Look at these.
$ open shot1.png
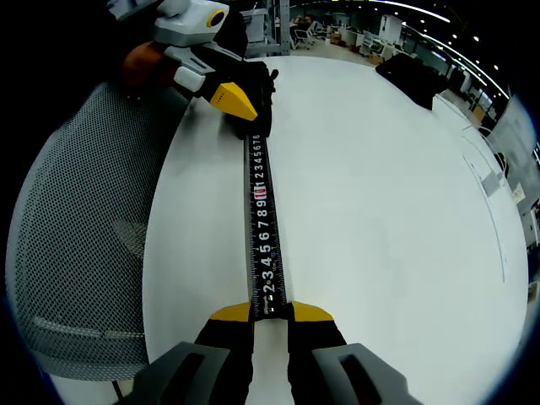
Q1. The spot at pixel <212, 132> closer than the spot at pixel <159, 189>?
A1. No.

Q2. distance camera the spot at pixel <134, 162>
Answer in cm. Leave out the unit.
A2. 17.5

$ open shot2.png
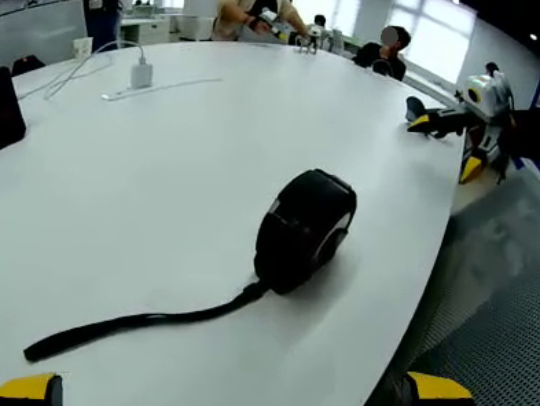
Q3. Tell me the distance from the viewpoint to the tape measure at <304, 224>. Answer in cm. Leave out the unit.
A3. 18.6

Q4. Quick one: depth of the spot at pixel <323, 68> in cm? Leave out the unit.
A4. 120.8

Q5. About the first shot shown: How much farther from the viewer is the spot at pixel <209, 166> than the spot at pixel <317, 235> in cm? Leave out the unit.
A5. 3.6

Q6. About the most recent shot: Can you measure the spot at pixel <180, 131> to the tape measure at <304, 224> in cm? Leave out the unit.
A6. 30.3

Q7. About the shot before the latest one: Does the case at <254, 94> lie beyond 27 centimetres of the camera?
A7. No.

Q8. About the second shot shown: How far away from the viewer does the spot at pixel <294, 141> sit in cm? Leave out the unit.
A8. 46.3

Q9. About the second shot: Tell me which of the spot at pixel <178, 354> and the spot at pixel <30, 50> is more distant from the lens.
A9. spot at pixel <30, 50>

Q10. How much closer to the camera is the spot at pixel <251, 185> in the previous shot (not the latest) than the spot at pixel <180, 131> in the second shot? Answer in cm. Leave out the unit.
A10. 26.7

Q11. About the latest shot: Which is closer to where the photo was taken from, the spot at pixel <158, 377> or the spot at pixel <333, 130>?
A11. spot at pixel <158, 377>

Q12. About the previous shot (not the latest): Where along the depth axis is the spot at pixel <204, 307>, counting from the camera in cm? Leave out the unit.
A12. 12.6

